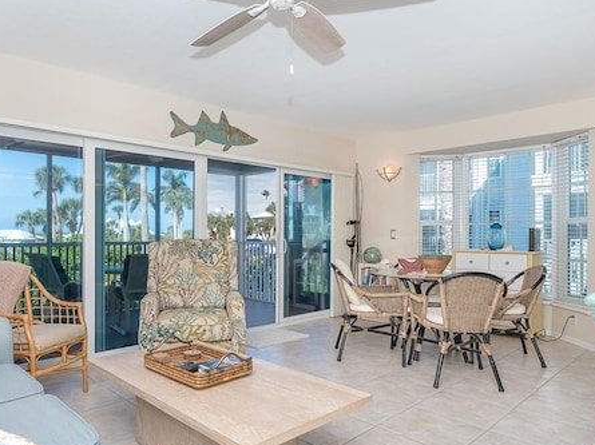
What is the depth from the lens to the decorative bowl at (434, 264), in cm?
431.6
